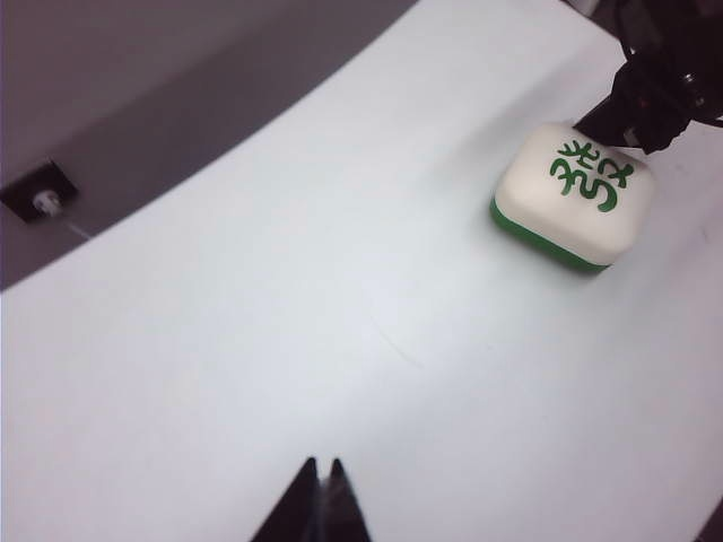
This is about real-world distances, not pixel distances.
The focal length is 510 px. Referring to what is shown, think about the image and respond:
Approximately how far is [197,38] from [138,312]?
56.7cm

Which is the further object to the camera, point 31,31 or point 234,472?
point 31,31

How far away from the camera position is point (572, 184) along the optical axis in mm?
381

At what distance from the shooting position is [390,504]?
338 mm

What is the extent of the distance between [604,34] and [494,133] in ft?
0.588

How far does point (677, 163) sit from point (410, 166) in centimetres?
24.0

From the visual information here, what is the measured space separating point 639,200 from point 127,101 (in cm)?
72.6

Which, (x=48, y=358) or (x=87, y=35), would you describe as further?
(x=87, y=35)

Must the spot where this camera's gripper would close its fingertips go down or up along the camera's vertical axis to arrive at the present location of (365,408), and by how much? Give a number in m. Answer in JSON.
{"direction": "down", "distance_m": 0.058}

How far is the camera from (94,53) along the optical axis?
0.690 metres

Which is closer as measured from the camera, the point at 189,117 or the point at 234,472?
the point at 234,472

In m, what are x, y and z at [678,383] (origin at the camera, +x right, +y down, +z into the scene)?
(0.225, 0.081, 0.378)

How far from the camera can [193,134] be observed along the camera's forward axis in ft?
3.059

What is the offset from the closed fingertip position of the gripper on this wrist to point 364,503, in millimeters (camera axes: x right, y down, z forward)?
(5, 114, 243)

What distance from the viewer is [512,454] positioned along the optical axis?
1.159 ft

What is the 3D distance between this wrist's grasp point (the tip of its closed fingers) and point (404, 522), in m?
0.271

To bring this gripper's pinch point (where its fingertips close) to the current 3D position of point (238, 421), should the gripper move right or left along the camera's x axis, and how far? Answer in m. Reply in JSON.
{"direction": "left", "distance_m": 0.082}

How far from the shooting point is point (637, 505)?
342 mm

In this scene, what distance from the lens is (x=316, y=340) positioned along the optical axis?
1.256 ft

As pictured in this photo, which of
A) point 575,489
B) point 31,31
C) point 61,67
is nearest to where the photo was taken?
point 575,489

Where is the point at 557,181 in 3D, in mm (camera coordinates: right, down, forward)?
(139, -68, 383)

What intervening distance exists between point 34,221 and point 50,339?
1.818 ft

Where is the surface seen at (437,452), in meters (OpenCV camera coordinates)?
(0.046, 0.123, 0.352)

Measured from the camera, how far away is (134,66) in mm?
750

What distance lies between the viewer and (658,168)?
0.460m

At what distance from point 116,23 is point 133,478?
603 mm

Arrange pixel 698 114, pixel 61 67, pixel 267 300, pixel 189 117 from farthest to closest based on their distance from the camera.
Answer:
pixel 189 117, pixel 61 67, pixel 267 300, pixel 698 114
